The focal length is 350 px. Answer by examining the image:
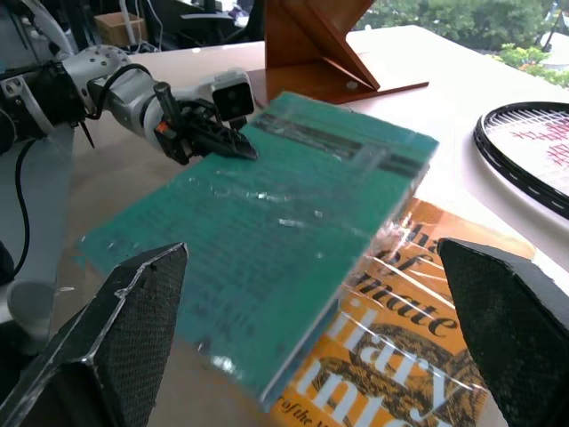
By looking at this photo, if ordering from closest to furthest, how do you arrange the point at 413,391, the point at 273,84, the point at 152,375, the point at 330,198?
the point at 152,375, the point at 413,391, the point at 330,198, the point at 273,84

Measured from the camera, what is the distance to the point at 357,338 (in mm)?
212

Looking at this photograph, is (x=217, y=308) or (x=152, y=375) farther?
(x=217, y=308)

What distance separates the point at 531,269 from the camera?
72 millimetres

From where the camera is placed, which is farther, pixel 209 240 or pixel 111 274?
pixel 209 240

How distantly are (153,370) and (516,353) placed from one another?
0.074m

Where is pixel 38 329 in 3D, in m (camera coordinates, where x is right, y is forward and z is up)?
(-0.258, 0.370, -0.124)

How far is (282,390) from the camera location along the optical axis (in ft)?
0.628

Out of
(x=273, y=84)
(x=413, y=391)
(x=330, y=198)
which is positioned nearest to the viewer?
(x=413, y=391)

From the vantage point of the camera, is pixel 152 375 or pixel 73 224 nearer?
pixel 152 375

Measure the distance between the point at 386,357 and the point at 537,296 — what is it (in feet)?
0.508

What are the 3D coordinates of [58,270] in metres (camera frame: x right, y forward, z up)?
(-0.183, 0.286, -0.047)

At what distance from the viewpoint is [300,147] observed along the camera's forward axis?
12.01 inches

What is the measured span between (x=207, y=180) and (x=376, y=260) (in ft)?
0.476

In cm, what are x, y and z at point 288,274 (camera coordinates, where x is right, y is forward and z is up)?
(0.5, 21.5, -3.7)

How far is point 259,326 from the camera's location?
0.191m

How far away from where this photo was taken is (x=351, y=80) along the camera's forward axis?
0.553 m

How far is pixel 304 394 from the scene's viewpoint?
0.191m

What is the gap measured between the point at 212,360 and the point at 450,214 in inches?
8.61

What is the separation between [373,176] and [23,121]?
34.2 centimetres

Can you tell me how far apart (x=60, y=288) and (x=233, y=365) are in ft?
0.585

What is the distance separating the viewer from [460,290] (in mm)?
89

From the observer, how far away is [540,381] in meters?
0.061
